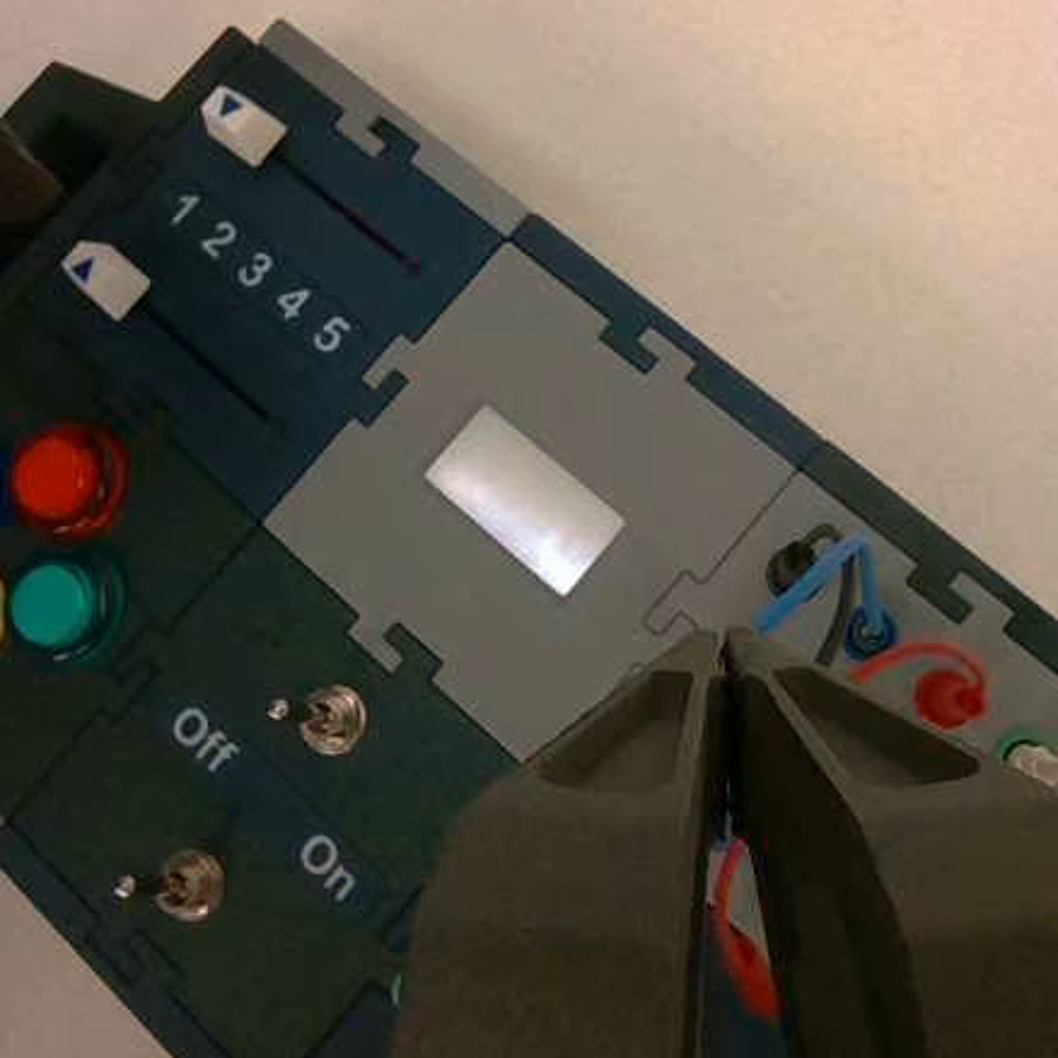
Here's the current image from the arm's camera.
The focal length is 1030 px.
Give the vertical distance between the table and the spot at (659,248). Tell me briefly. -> Measured up from the table, the spot at (659,248) is at 0.0 in.
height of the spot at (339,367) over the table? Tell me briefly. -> Measured up from the table, the spot at (339,367) is at 3.4 in.
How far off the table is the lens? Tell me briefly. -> The lens's height over the table is 13.4 in.
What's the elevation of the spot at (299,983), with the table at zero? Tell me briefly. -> Measured up from the table, the spot at (299,983) is at 3.4 in.
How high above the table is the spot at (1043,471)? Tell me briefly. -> Relative to the table, the height of the spot at (1043,471) is 0.0 in.
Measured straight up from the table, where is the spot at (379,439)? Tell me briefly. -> The spot at (379,439) is 3.4 in above the table.
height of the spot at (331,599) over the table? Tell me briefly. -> Measured up from the table, the spot at (331,599) is at 3.4 in.
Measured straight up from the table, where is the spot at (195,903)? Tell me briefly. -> Relative to the table, the height of the spot at (195,903) is 3.5 in.
